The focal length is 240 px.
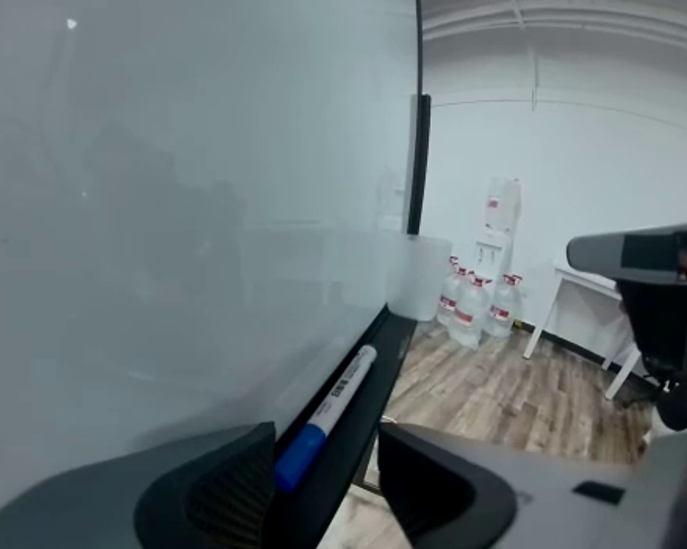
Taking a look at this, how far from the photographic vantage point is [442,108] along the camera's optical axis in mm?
2381

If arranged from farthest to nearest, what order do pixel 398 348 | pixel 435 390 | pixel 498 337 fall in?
1. pixel 498 337
2. pixel 435 390
3. pixel 398 348

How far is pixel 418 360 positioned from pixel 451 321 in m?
0.580

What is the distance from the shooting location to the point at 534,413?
42.23 inches

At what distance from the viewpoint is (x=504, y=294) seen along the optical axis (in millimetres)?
1894

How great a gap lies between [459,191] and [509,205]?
623mm

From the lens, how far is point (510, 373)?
1449 mm

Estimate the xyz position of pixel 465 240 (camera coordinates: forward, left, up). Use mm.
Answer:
(2455, -1327, 399)

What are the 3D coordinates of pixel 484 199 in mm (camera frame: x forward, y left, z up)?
(2242, -1440, 802)

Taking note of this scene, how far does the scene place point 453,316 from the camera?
1.917 meters

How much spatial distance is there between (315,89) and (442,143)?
2969 mm

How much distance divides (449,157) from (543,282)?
1622mm

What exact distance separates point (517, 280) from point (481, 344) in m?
0.677

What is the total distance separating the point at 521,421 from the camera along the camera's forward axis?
1.024 meters

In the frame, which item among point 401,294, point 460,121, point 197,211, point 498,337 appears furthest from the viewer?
point 460,121

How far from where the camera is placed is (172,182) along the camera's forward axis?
0.064m

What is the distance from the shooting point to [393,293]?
308mm

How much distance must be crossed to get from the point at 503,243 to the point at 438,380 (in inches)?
55.07

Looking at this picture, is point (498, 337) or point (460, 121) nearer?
point (498, 337)

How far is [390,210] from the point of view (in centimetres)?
27.4

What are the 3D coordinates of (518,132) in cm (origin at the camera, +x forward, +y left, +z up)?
(186.2, -166.9, 141.4)

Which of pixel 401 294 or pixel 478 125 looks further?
pixel 478 125

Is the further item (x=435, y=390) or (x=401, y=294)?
(x=435, y=390)
